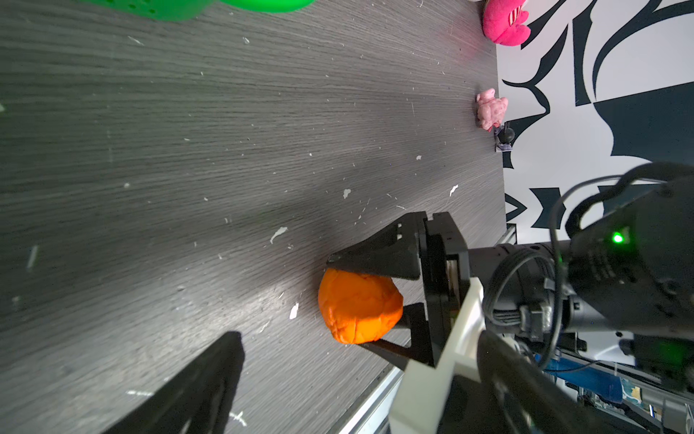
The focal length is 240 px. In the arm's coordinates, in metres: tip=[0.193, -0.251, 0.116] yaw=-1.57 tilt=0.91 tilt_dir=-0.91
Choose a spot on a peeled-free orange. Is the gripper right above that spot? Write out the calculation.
Peeled-free orange: pixel (360, 300)
Where the gripper would land: (248, 292)
Offset right in the image ≈ 0.055 m
Offset up in the image ≈ -0.006 m
Image right, in the arm's axes = (cos(yaw), sin(yaw)) = (cos(-1.57), sin(-1.57)) = (0.001, -1.000)
Image up, in the arm's axes = (-sin(yaw), cos(yaw)) = (1.000, 0.001)
Move = offset right × image right + offset up × image up = 0.055 × (0.001, -1.000) + (-0.006) × (1.000, 0.001) = (-0.006, -0.055) m
New position = tip + move = (0.193, -0.251) + (-0.006, -0.055) = (0.187, -0.306) m
Distance to move = √((-0.006)² + (-0.055)²) = 0.055 m
Lined up (within 0.02 m)? 0.055 ≥ 0.02, so no
